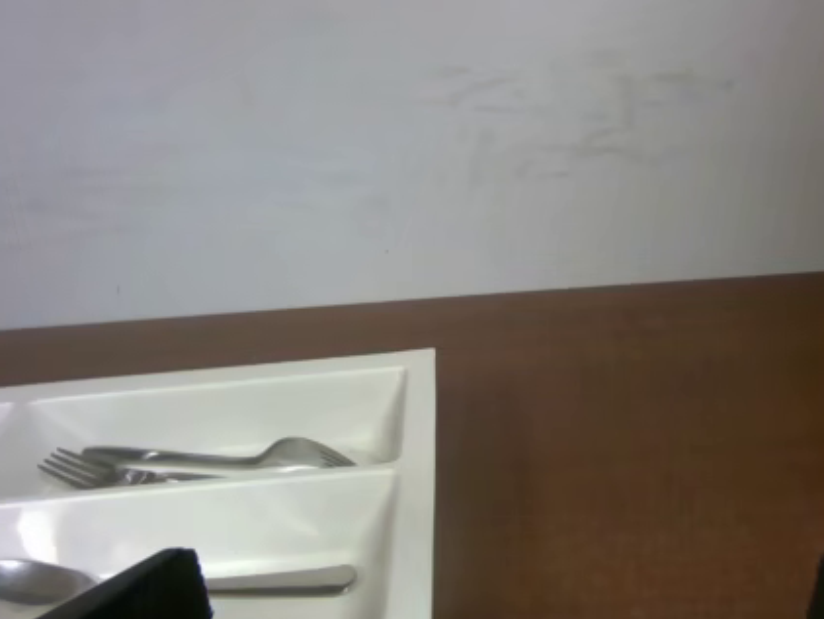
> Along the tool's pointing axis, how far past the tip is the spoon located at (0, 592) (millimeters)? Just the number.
152
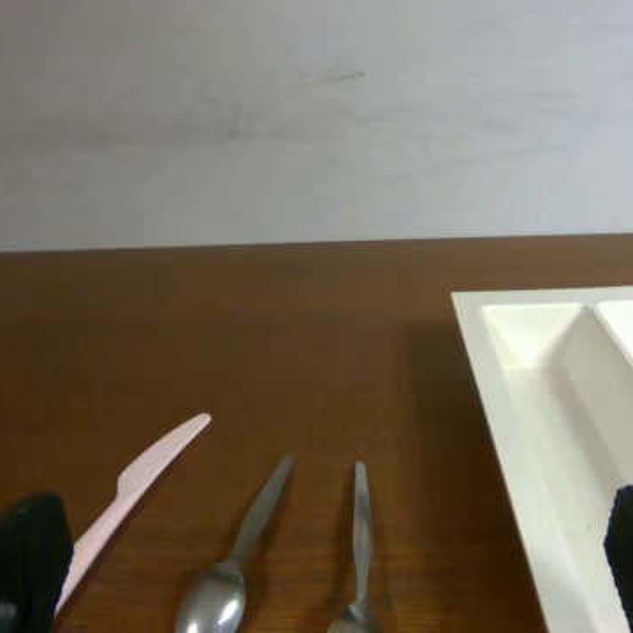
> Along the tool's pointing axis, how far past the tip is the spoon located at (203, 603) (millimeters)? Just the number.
103
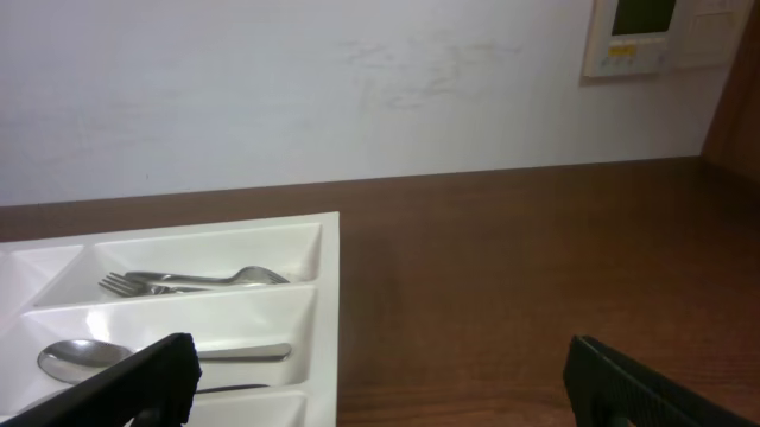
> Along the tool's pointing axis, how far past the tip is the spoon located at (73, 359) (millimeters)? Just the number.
154
